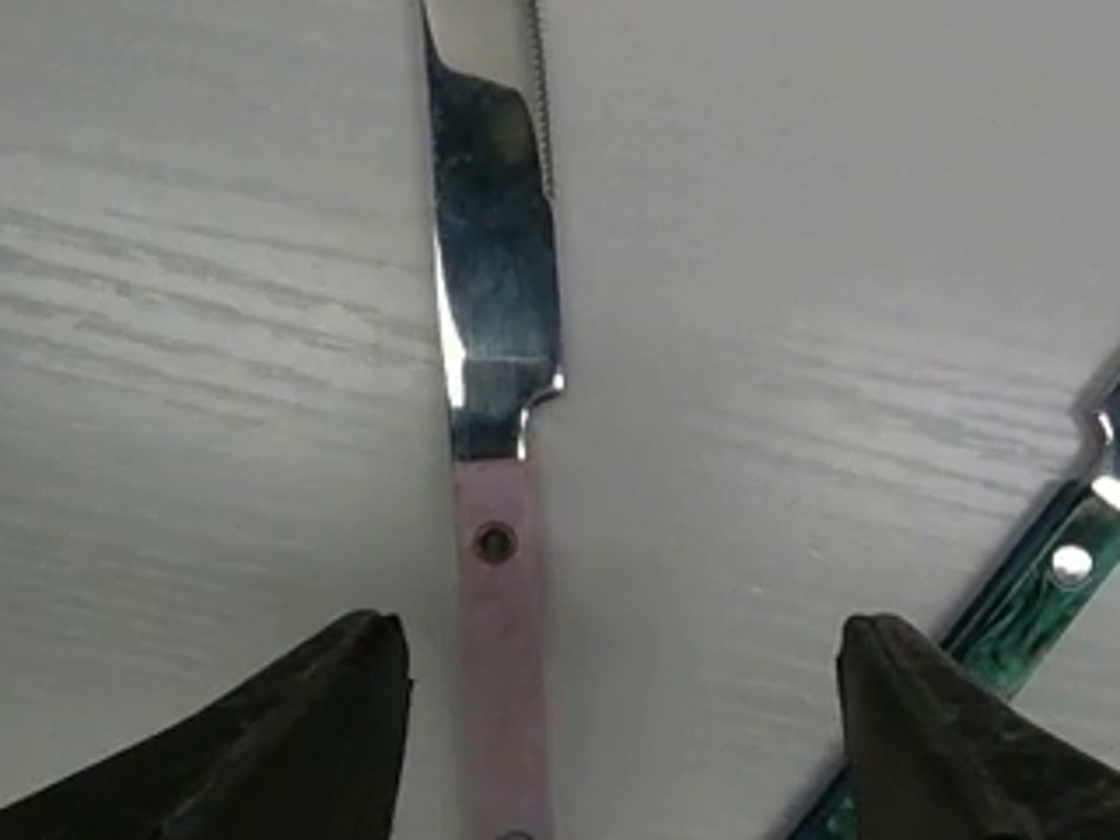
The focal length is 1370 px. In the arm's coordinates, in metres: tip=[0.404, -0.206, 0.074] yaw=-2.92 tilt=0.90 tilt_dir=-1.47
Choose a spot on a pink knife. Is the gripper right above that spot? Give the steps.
Pink knife: pixel (491, 435)
Going straight down, the gripper lands at: (575, 598)
Error right in the image ≈ -0.012 m
Error up in the image ≈ 0.024 m
Image right, in the arm's axes = (cos(yaw), sin(yaw)) = (cos(-2.92), sin(-2.92)) = (-0.976, -0.220)
Image up, in the arm's axes = (-sin(yaw), cos(yaw)) = (0.220, -0.976)
Move = error right · image right + error up · image up = -0.012 · (-0.976, -0.220) + 0.024 · (0.220, -0.976) = (0.017, -0.021) m
Target = tip + move = (0.404, -0.206) + (0.017, -0.021) = (0.421, -0.227) m
Distance to move = √(0.017² + (-0.021)²) = 0.027 m
Lined up (within 0.02 m)? 0.027 ≥ 0.02, so no
